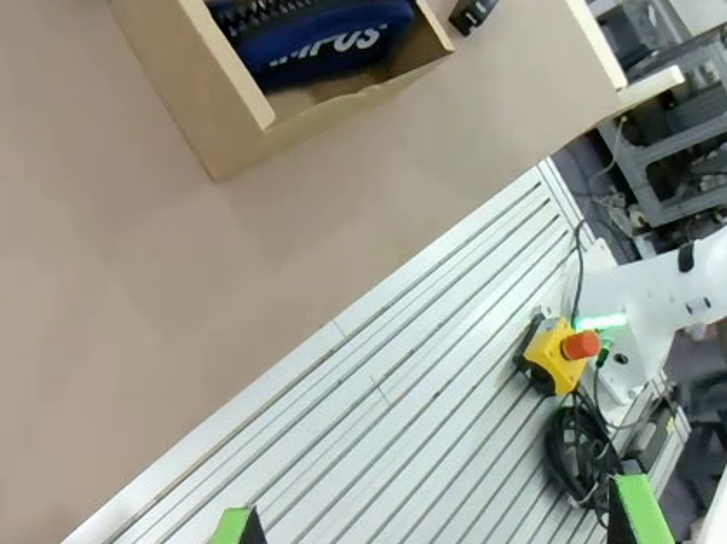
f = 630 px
whats closer to the camera point 255,132 or point 469,463
Point 255,132.
What's nearer the camera in this picture, point 654,432 or point 150,428?
Point 150,428.
Let me check the distance from point 189,77 to point 654,432. No need to be exact.
90 centimetres.
Give the 3D distance separating point 255,132 and point 150,428. No need to be exact.
21 centimetres.
Where along the depth axis is point 21,104, counting from the camera? No need to be exact.
40 centimetres.
